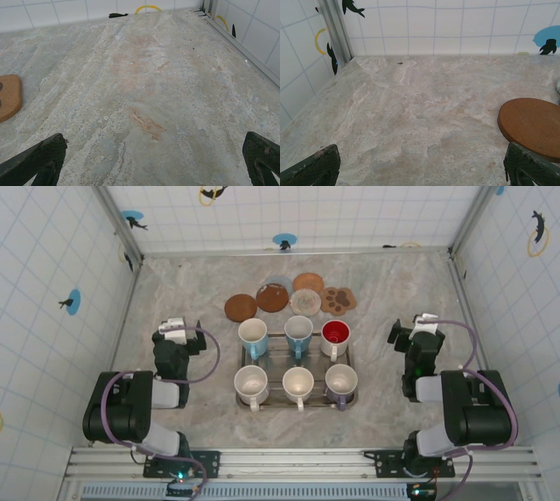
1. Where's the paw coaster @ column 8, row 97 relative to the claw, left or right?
left
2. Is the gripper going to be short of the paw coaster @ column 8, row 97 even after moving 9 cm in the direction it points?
yes
